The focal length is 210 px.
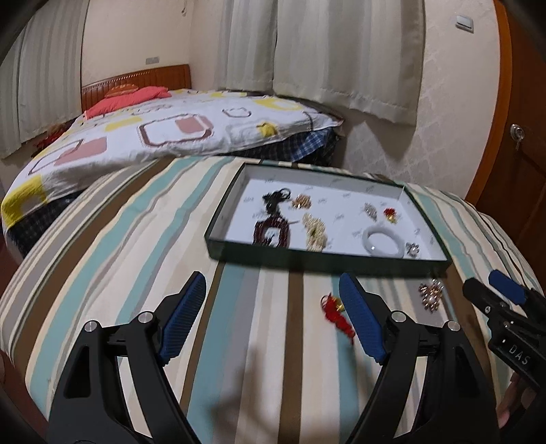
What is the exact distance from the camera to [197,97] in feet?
4.186

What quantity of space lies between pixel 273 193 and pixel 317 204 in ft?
0.249

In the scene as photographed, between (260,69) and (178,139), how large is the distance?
0.896 meters

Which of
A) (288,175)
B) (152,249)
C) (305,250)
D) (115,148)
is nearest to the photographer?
(305,250)

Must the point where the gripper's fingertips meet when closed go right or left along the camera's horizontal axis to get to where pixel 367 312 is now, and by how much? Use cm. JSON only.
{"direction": "right", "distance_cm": 3.9}

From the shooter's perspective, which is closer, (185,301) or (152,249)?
(185,301)

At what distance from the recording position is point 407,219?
33.5 centimetres

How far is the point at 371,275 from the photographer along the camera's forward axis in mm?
232

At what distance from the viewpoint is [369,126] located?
2.848 ft

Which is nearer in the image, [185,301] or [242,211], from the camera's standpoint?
[185,301]

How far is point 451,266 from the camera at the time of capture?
0.241 metres

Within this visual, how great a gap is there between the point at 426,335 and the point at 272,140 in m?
0.796

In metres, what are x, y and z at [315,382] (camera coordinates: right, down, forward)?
(0.036, 0.137, 0.136)

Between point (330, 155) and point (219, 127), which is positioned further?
point (330, 155)

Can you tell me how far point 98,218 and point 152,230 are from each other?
137mm

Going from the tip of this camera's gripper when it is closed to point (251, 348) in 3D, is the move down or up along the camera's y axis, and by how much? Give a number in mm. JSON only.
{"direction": "down", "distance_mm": 78}

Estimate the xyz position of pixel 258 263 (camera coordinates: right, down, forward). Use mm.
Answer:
(-16, 48, 234)

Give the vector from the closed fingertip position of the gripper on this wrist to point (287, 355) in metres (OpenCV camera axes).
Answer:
(0.013, 0.084, 0.027)

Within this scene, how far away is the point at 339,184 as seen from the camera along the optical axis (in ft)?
1.266

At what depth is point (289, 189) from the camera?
14.81 inches

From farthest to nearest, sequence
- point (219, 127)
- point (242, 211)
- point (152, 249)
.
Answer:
point (219, 127), point (242, 211), point (152, 249)

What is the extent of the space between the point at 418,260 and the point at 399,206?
192 millimetres

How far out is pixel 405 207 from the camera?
0.359 m

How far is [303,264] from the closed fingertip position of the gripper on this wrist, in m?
0.104

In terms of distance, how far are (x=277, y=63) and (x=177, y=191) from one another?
1.141m

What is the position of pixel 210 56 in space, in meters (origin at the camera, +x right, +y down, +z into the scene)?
(-0.669, -1.734, 1.647)

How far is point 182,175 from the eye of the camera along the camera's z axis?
39.9cm
